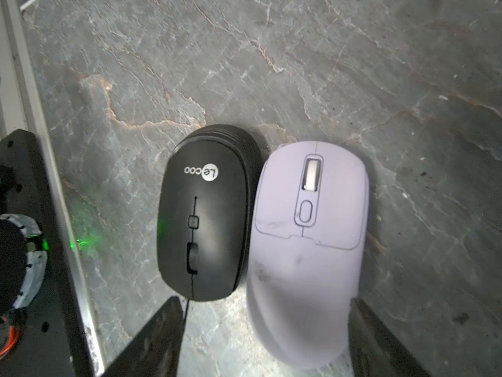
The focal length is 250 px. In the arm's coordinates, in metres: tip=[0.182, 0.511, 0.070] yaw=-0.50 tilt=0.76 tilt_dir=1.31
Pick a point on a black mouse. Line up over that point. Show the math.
Black mouse: pixel (208, 212)
Going straight down, the gripper lands at: (279, 297)
Offset right in the picture ≈ -0.041 m
Offset up in the picture ≈ 0.036 m
Picture right, in the arm's axes = (cos(yaw), sin(yaw)) = (cos(-0.50), sin(-0.50)) = (0.878, -0.479)
Picture up, in the arm's axes = (-sin(yaw), cos(yaw)) = (0.479, 0.878)
Move = offset right · picture right + offset up · picture up = -0.041 · (0.878, -0.479) + 0.036 · (0.479, 0.878) = (-0.019, 0.051) m
Goal = tip + move = (0.182, 0.511) + (-0.019, 0.051) = (0.163, 0.562) m
Length of the move = √((-0.019)² + 0.051²) = 0.054 m
Lined up already (within 0.02 m)? 0.054 ≥ 0.02, so no
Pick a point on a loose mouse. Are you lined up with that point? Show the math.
Loose mouse: pixel (308, 248)
Going straight down, the gripper lands at: (279, 297)
Offset right in the picture ≈ 0.013 m
Offset up in the picture ≈ 0.020 m
Picture right, in the arm's axes = (cos(yaw), sin(yaw)) = (cos(-0.50), sin(-0.50)) = (0.878, -0.479)
Picture up, in the arm's axes = (-sin(yaw), cos(yaw)) = (0.479, 0.878)
Move = offset right · picture right + offset up · picture up = 0.013 · (0.878, -0.479) + 0.020 · (0.479, 0.878) = (0.021, 0.011) m
Goal = tip + move = (0.182, 0.511) + (0.021, 0.011) = (0.203, 0.522) m
Length of the move = √(0.021² + 0.011²) = 0.024 m
Lined up (within 0.02 m)? 0.024 ≥ 0.02, so no
